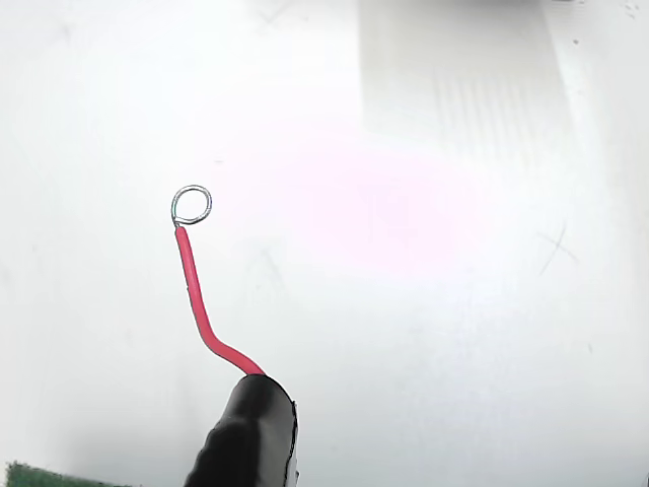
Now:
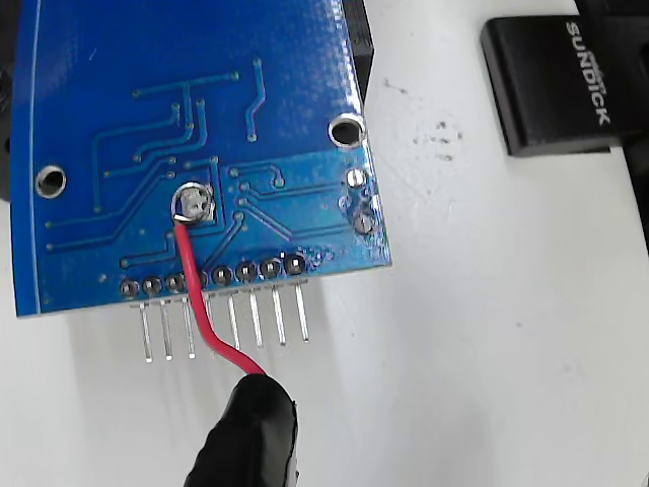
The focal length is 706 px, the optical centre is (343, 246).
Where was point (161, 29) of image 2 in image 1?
out of view
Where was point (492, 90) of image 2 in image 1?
out of view
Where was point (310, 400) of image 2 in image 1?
[551, 124]
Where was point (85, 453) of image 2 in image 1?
[363, 135]
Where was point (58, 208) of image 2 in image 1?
out of view
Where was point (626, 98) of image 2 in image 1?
out of view
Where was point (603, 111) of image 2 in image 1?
out of view
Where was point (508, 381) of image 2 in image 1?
out of view
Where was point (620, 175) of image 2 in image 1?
out of view
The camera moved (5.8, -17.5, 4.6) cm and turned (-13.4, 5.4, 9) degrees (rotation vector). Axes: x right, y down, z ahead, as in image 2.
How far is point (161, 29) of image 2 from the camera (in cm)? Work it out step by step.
Same point in image 1: out of view, so can't triangulate
Depth by eye: about 16.3 cm
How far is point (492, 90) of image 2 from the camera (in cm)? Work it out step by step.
Same point in image 1: out of view, so can't triangulate
Depth by eye: about 24.3 cm
